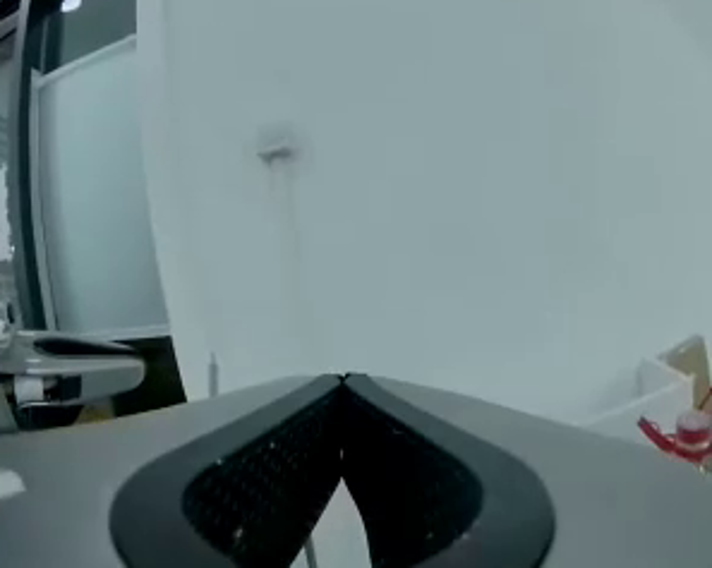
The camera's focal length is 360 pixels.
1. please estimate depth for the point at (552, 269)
Somewhere near 80.3 cm.
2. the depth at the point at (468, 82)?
Estimated at 75.7 cm.
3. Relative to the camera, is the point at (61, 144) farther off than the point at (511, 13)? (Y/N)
Y
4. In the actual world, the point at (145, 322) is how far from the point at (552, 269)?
The distance is about 138.7 cm.
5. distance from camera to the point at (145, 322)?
Roughly 131.2 cm from the viewpoint.
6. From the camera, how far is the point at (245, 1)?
Roughly 76.8 cm from the viewpoint.
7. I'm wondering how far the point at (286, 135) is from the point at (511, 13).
I get 67.0 cm.
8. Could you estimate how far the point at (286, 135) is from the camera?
82.0 cm.
